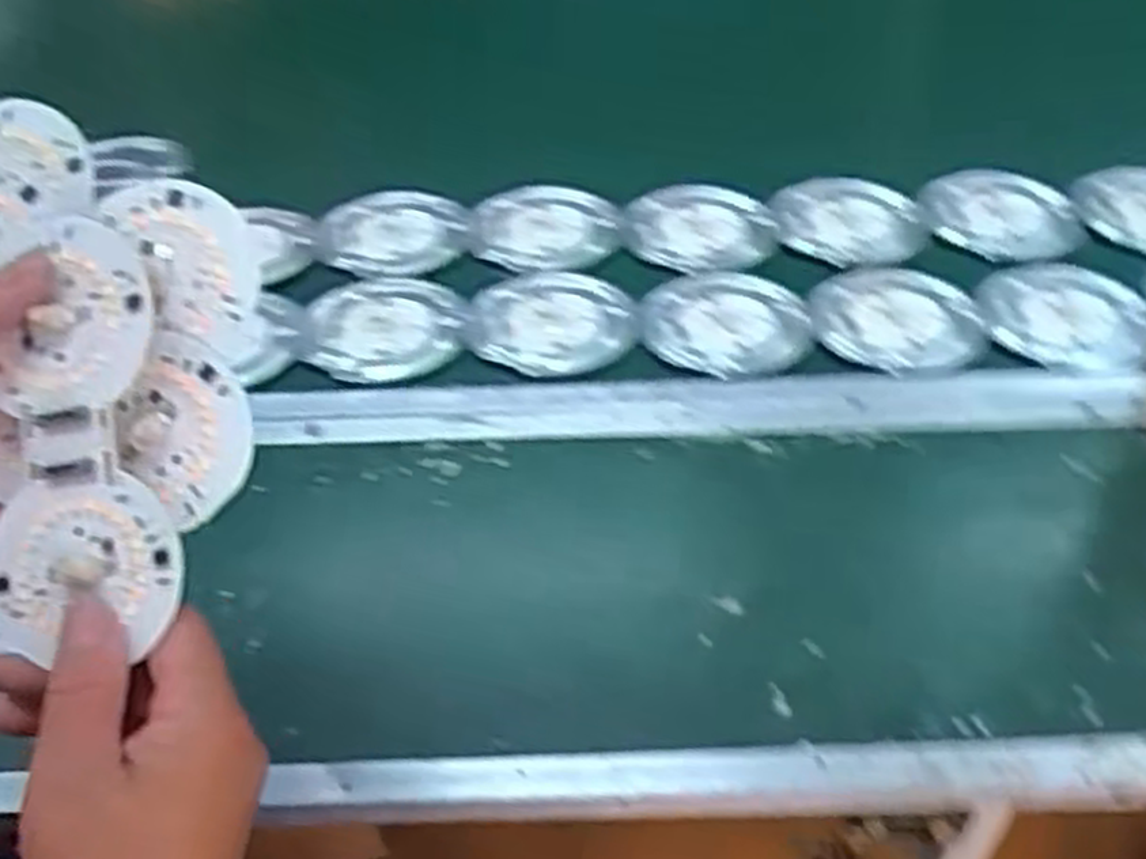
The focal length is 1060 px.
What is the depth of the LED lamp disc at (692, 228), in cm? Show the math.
Edges: (626, 233), (776, 225)
Physical size ≈ 10.6 cm
Size in pixels = √((776 − 626)² + (233 − 225)²) = 150 px
Distance = focal length × physical size / size in pixels = 1060 × 10.6 / 150 = 74.9 cm
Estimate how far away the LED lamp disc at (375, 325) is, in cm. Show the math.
Edges: (309, 332), (464, 332)
Physical size ≈ 10.0 cm
Size in pixels = 464 − 309 = 155 px
Distance = focal length × physical size / size in pixels = 1060 × 10.0 / 155 = 68.4 cm
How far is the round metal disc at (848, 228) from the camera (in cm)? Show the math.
Edges: (778, 237), (927, 229)
Physical size ≈ 10.7 cm
Size in pixels = √((927 − 778)² + (237 − 229)²) = 149 px
Distance = focal length × physical size / size in pixels = 1060 × 10.7 / 149 = 76.1 cm
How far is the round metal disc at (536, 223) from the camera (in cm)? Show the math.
Edges: (470, 231), (621, 225)
Physical size ≈ 10.8 cm
Size in pixels = √((621 − 470)² + (231 − 225)²) = 151 px
Distance = focal length × physical size / size in pixels = 1060 × 10.8 / 151 = 75.8 cm
